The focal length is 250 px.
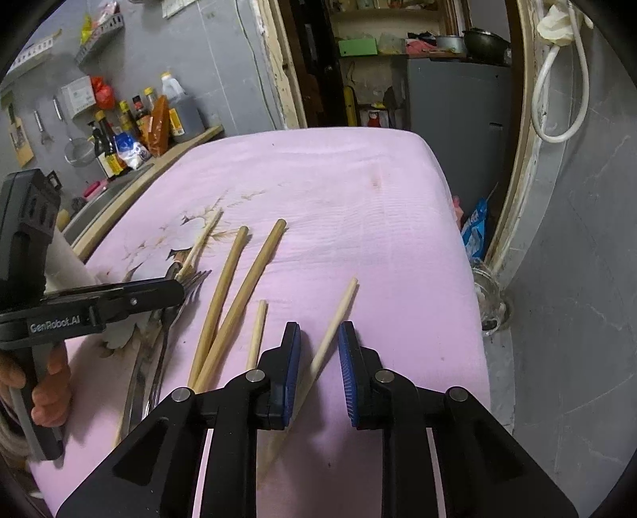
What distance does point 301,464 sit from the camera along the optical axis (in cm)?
8.4

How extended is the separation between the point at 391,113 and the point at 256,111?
1.040 m

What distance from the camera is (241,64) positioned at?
0.489m

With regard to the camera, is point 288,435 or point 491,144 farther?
point 491,144

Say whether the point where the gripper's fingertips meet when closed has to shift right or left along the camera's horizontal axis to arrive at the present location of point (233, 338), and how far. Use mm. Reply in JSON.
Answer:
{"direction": "left", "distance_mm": 51}

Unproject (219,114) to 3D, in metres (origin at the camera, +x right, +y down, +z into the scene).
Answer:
(-0.304, -0.477, 0.623)

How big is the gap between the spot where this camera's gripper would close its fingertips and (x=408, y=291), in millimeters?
56

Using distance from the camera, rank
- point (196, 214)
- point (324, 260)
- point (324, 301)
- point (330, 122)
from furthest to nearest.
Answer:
point (330, 122) > point (196, 214) > point (324, 260) > point (324, 301)

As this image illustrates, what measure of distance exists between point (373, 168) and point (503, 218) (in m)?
0.750

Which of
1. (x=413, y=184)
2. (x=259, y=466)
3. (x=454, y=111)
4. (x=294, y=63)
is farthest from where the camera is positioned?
(x=454, y=111)

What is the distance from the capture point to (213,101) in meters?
0.587

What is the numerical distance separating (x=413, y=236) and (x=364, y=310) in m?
0.069

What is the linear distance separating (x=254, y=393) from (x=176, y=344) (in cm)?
10.8

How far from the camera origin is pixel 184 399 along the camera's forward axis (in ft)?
0.201

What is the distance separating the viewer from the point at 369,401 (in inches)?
2.76

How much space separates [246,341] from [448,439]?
0.117 m

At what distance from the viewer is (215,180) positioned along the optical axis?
0.302 m

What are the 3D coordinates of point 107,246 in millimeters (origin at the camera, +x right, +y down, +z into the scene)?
(-320, -31, 275)

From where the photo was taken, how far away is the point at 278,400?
6.9cm

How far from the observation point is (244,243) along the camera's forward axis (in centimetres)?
20.1

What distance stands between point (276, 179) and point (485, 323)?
0.834 m

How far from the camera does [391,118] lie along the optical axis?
1.283 m

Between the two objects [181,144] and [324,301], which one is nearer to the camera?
[324,301]

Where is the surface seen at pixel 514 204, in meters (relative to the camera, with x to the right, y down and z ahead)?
(0.656, -0.205, 0.591)

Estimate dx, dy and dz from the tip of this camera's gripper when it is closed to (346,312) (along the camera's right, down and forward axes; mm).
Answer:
(16, -11, 5)

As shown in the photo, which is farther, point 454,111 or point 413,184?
point 454,111

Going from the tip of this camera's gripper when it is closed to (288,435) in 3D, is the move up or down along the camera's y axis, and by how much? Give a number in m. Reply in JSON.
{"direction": "down", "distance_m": 0.043}
